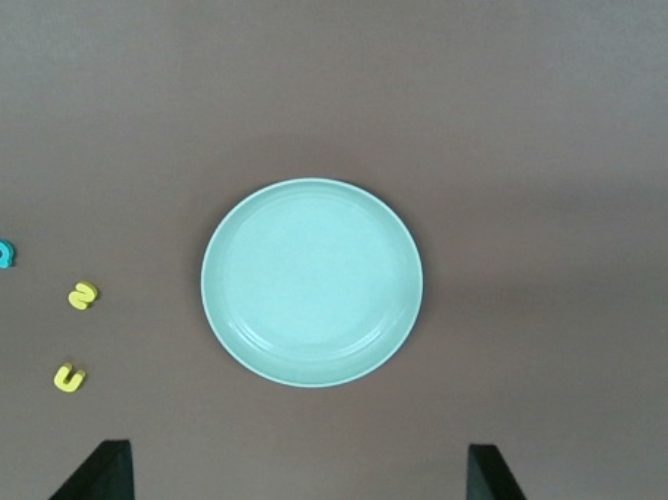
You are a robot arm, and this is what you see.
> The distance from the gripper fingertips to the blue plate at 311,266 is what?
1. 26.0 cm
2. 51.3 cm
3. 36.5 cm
3
